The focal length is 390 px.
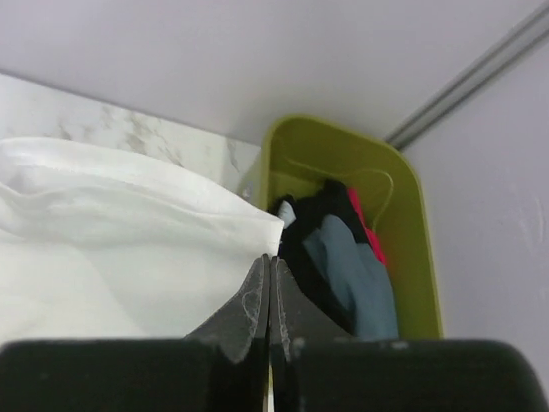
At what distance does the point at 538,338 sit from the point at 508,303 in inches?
1.91

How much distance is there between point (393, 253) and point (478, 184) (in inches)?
6.83

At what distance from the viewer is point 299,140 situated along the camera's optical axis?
609mm

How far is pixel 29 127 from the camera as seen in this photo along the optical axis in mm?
567

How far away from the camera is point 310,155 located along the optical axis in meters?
0.647

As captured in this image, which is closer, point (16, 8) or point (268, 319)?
point (268, 319)

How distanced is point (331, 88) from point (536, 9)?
0.266m

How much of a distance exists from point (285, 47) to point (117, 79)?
0.854 feet

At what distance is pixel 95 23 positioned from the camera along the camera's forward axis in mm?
507

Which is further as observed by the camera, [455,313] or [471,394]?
[455,313]

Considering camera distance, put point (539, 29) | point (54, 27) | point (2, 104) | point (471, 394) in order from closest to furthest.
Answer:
point (471, 394), point (539, 29), point (54, 27), point (2, 104)

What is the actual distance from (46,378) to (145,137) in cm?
64.7

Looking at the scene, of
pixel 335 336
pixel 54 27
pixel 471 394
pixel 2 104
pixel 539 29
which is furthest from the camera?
pixel 2 104

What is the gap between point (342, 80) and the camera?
1.902 ft

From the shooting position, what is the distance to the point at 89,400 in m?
0.031

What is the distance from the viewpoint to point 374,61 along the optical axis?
54.8 cm

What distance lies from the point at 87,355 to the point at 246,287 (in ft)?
0.262

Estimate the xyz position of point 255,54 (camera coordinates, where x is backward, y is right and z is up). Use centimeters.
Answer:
(-54.5, -2.6, 21.0)

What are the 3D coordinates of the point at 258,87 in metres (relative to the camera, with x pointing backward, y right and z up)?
(-0.598, -0.024, 0.180)

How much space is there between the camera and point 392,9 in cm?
47.7

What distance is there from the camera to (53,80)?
0.595m

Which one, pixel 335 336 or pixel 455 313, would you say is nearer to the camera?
pixel 335 336

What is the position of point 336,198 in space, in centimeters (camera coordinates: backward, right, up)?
(-61.9, 9.8, 1.2)
